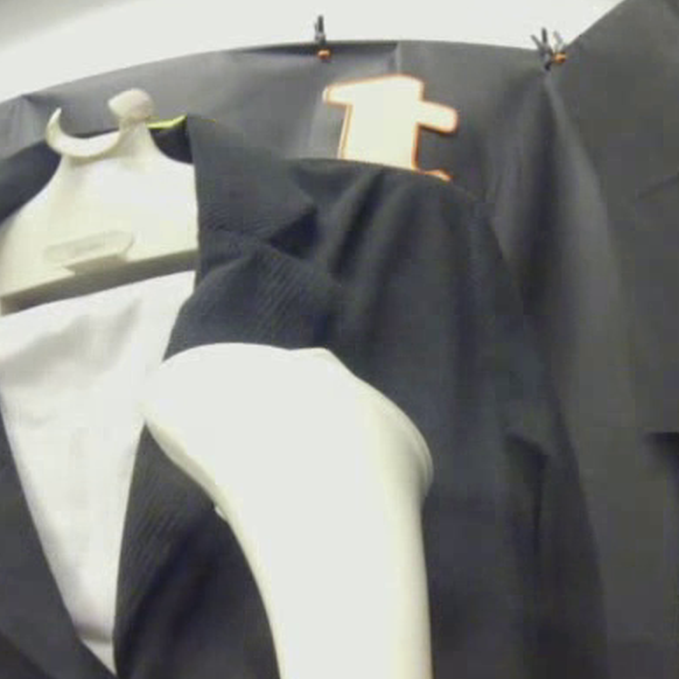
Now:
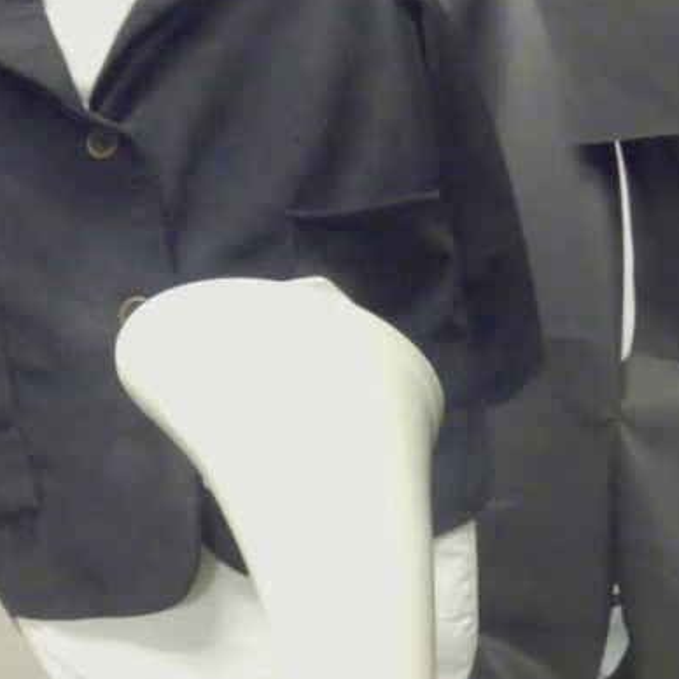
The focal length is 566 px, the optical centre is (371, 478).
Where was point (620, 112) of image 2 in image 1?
out of view
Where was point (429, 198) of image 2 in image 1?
out of view
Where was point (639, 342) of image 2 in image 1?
out of view
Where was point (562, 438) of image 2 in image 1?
out of view
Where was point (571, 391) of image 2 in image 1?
out of view
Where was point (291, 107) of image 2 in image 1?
out of view
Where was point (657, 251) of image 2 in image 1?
out of view
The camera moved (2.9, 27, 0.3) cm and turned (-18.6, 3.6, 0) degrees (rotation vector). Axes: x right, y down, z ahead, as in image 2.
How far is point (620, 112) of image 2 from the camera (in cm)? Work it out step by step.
In image 1: out of view, so can't triangulate
Estimated depth ~ 54.9 cm
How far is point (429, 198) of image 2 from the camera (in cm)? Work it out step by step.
In image 1: out of view, so can't triangulate
Estimated depth ~ 28.7 cm
